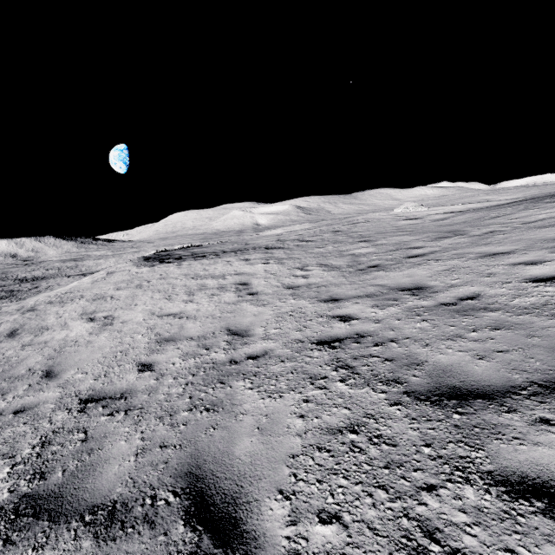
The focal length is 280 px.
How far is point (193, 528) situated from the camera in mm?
2162

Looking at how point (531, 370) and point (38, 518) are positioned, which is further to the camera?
point (531, 370)

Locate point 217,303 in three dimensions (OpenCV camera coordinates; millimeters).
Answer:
(-1904, 835, 8766)

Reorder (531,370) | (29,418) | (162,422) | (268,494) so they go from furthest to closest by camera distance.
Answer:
(29,418) → (162,422) → (531,370) → (268,494)

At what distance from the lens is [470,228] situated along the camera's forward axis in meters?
10.4

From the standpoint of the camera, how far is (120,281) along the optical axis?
595 inches

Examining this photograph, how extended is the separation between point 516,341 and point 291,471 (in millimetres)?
3199

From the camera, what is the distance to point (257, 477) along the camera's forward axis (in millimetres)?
2486

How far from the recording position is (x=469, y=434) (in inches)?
92.2

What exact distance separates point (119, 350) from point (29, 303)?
49.5 feet

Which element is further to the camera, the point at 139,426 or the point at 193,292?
the point at 193,292

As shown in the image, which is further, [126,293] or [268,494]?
[126,293]

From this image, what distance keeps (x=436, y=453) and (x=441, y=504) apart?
1.40 ft

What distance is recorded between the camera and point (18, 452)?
142 inches

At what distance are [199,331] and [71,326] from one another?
5609mm

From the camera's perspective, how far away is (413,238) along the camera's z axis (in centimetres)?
1126

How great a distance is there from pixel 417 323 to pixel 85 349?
783 centimetres

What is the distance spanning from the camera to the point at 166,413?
383 cm

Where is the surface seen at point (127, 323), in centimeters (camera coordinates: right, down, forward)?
(-466, 142, 864)

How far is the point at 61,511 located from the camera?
2.57m

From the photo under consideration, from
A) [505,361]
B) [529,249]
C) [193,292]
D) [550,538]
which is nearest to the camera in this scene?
[550,538]

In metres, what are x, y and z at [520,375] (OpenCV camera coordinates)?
(2.53, 1.01, 2.88)

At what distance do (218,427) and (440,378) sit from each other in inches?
103
